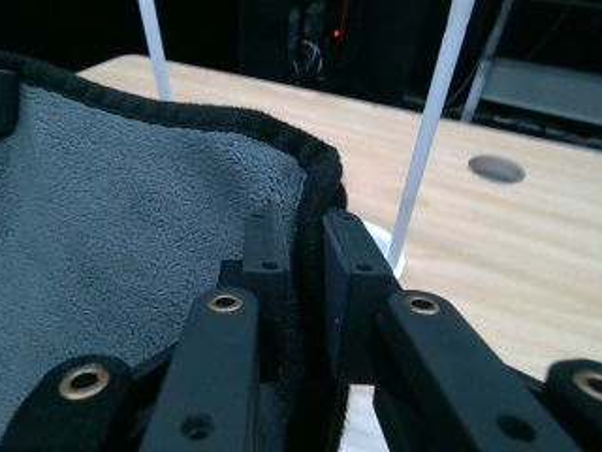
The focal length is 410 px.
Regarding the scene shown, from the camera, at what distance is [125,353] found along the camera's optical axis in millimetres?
108

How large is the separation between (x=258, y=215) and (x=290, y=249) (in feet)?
0.040

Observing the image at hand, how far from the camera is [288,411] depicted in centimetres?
8.7

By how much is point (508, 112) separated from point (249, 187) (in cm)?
206.2

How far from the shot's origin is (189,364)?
5.4cm

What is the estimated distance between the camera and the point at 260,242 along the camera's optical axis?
0.082 m

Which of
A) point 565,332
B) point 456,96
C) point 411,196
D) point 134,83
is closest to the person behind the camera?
point 411,196

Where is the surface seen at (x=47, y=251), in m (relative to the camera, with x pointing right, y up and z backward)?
(-0.082, -0.008, -0.125)

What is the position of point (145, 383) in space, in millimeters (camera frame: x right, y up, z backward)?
(-23, -24, -60)

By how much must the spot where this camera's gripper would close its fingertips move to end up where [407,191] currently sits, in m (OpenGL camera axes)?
(0.055, 0.024, -0.101)

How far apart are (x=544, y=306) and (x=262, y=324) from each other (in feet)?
0.846

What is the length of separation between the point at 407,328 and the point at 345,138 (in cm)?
38.9

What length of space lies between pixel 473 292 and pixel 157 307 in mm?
229

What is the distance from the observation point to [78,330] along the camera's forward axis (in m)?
0.115

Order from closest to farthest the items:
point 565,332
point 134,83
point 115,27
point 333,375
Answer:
point 333,375, point 565,332, point 134,83, point 115,27

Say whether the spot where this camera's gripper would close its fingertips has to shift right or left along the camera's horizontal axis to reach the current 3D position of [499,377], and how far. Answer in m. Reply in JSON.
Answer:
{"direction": "right", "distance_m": 0.026}

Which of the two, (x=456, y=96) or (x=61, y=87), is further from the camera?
(x=456, y=96)

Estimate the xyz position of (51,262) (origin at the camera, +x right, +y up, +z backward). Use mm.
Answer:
(-79, -12, -123)

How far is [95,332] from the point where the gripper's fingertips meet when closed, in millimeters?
63

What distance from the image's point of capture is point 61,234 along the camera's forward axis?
12.4 cm

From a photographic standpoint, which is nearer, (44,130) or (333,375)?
(333,375)

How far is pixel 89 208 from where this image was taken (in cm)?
12.3

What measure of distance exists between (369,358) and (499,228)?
0.290m

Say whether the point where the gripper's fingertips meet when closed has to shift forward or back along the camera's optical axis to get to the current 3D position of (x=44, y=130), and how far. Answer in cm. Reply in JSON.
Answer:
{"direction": "forward", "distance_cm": 2.7}

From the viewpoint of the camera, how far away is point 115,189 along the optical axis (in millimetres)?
123

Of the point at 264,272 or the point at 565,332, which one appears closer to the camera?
the point at 264,272

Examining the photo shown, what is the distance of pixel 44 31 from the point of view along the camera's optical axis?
103.8 centimetres
